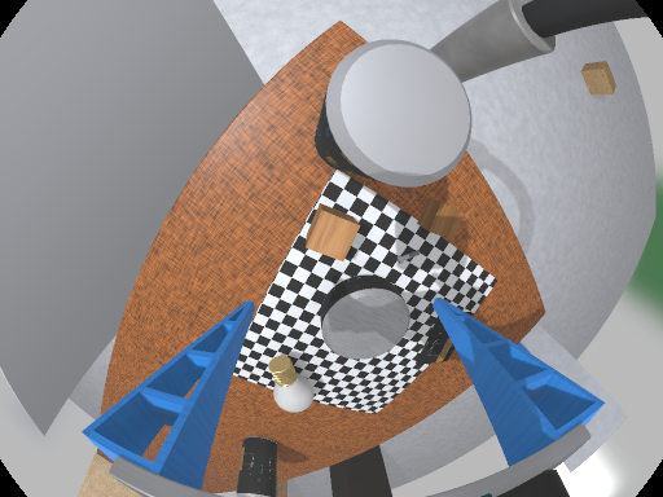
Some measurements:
From the camera's point of view, which is nearer: the block at (440, 219) or the bulb at (290, 386)? Answer in a sentence.
Answer: Looking at the block at (440, 219) and the bulb at (290, 386), what sits nearer the lens is the block.
Given point (364, 478) and the cube at (332, 232), return the one closer to the camera. Answer in a sentence.
Answer: In the depth comparison of point (364, 478) and the cube at (332, 232), the closer one is the cube at (332, 232).
For this image, determine the depth of the bolt at (407, 256). No need to be exact. Answer in a sentence.
Answer: The range from the camera to the bolt at (407, 256) is 0.22 m.
Out of the can at (394, 115) and the card at (437, 344), which one is the farther away? Answer in a sentence.
Answer: Comparing the card at (437, 344) and the can at (394, 115), the more distant object is the card.
I'd like the distance from the camera to point (530, 187). No need to be exact. Tell me briefly.
Answer: The range from the camera to point (530, 187) is 1.12 m.
